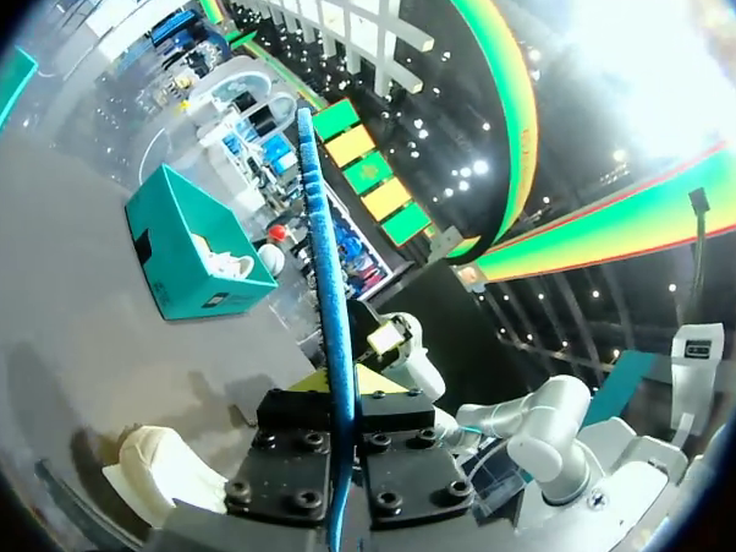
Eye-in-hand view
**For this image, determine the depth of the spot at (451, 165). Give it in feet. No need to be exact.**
approx. 18 feet

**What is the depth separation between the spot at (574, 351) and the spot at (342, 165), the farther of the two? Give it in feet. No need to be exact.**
approx. 6 feet

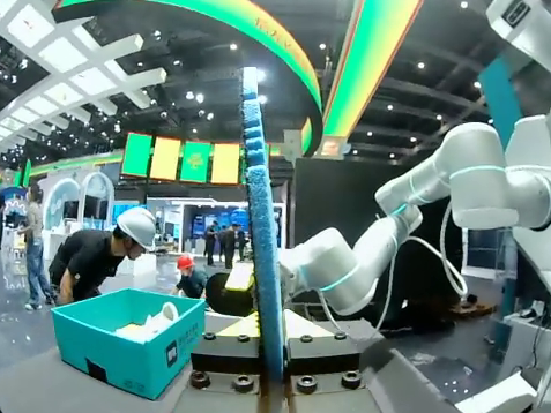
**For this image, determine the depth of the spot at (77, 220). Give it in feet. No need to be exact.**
approx. 16 feet

